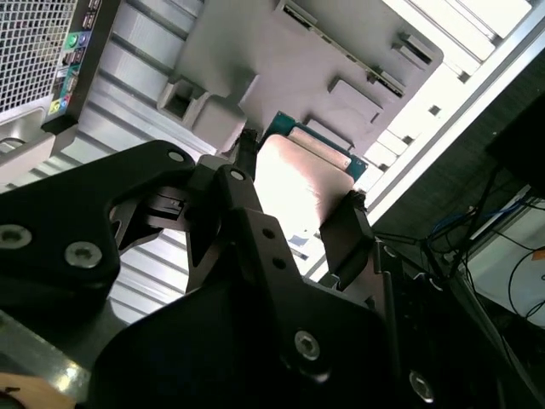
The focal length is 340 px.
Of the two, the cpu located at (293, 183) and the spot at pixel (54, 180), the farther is the cpu located at (293, 183).
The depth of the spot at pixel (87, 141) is 0.392 m.
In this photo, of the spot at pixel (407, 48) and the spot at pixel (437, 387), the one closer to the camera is the spot at pixel (437, 387).
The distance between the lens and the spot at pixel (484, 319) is 1.108 m.
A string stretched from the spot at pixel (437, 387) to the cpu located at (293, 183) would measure 0.094 m.
